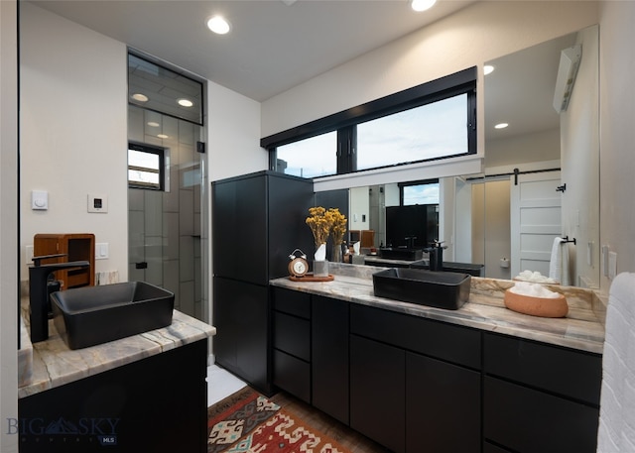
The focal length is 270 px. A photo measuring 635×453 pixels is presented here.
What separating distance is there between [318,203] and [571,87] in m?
1.87

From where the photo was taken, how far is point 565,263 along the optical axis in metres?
1.53

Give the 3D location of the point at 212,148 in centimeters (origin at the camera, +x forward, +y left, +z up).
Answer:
(270, 105, 78)

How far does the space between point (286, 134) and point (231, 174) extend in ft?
2.37

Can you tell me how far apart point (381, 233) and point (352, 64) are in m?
1.50

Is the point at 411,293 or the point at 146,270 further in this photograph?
the point at 146,270

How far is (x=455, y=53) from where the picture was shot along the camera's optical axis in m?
1.84

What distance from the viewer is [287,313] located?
6.86ft

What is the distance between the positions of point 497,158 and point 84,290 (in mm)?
2458

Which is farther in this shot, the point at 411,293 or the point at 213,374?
the point at 213,374

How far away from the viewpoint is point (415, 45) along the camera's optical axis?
2.01 meters

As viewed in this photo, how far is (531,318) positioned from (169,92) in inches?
124

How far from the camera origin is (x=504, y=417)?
1.19 meters

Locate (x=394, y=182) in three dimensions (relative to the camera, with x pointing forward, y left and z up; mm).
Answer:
(2227, -634, 360)

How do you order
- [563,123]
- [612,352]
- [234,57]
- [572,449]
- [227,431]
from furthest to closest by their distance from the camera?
1. [234,57]
2. [227,431]
3. [563,123]
4. [572,449]
5. [612,352]

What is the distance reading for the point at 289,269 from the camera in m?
2.23

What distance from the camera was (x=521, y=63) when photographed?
5.30 ft

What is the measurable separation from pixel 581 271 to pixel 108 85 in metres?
3.36

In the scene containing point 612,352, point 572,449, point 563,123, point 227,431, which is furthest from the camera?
point 227,431

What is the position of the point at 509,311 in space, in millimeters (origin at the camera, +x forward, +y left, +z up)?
(1415, -1005, -447)

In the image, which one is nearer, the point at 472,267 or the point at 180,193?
the point at 472,267

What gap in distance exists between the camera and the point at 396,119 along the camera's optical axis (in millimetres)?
2248

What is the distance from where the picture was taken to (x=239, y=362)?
94.5 inches
